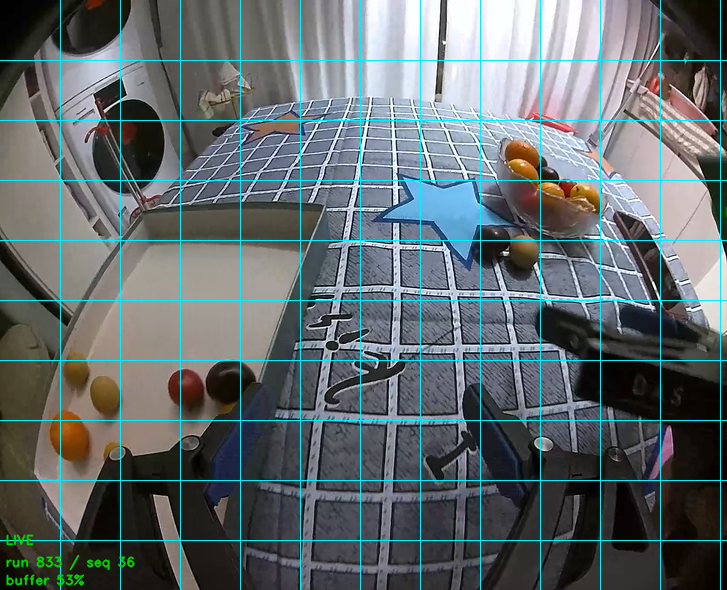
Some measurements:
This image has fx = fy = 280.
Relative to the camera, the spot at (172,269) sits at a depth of 20.5 centimeters.
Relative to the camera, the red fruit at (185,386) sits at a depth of 12.8 centimeters.
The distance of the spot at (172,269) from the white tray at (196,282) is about 3.9 centimeters.
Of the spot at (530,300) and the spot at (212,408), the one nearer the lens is the spot at (212,408).
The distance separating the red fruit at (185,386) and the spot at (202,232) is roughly 15.1 centimeters.
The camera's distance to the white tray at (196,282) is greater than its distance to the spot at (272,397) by 5.9 centimeters.
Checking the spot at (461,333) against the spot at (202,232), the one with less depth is the spot at (461,333).
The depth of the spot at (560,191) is 18.8 centimeters.
